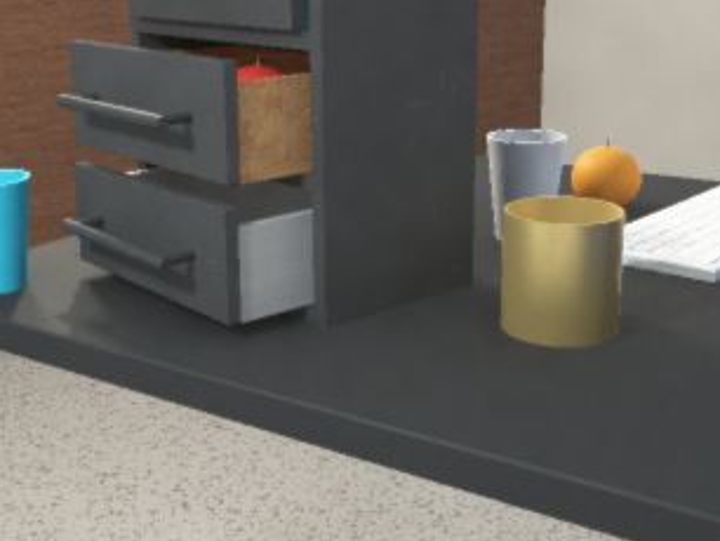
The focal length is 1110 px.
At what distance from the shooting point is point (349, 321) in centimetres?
90.2

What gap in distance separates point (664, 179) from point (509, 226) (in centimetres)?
59.8

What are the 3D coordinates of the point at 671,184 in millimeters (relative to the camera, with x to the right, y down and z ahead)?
(372, -104, 1361)

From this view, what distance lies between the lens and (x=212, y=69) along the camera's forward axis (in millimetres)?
802

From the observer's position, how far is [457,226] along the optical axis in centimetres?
96.4

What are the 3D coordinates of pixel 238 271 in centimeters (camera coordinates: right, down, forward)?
(-9.2, 0.1, 84.2)

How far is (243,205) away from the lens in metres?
1.10

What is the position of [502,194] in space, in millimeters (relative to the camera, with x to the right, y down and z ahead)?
(140, -76, 1106)

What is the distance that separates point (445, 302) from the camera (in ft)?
3.11

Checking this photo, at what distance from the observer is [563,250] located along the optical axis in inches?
32.55

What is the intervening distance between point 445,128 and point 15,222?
1.251ft

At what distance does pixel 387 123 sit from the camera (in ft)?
2.89

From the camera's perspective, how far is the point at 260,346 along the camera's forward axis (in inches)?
33.39

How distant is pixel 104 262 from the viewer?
0.98 metres
